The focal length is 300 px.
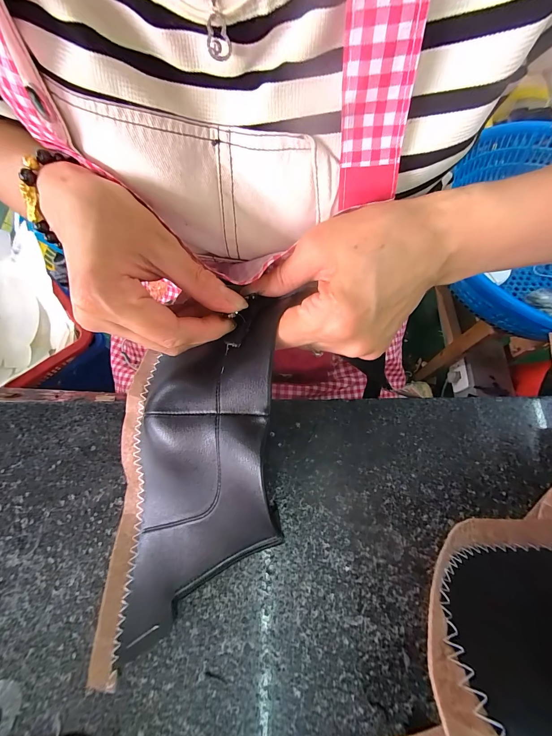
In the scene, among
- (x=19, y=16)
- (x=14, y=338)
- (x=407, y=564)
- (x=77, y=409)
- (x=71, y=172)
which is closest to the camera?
(x=19, y=16)

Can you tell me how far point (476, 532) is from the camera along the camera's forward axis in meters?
0.15

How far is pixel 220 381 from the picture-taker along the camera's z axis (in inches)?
6.93

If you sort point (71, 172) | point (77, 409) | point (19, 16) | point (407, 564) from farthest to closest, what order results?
1. point (77, 409)
2. point (407, 564)
3. point (71, 172)
4. point (19, 16)

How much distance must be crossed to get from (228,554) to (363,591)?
96 millimetres

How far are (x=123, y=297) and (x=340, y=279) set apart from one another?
0.349 ft

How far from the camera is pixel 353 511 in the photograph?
21.6 centimetres

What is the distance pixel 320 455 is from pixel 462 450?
11.0 centimetres

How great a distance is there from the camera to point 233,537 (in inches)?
6.88

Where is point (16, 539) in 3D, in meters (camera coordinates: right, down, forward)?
(-0.176, 0.116, 0.204)

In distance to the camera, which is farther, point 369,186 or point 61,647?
point 61,647

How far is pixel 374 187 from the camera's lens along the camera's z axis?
6.31 inches

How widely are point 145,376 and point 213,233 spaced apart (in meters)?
0.11

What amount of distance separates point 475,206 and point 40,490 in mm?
321

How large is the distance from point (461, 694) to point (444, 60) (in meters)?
0.23

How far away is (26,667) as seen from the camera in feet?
0.59

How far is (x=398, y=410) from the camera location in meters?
0.24

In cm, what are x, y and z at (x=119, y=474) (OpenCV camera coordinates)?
(-11.5, 7.8, 22.1)

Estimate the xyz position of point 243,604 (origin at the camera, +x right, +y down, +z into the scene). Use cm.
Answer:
(-2.1, 15.4, 19.6)

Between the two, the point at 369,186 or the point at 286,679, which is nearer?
the point at 369,186

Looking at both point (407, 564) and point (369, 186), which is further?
point (407, 564)

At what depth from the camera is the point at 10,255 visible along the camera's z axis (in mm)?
581

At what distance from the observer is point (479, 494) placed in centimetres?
22.2
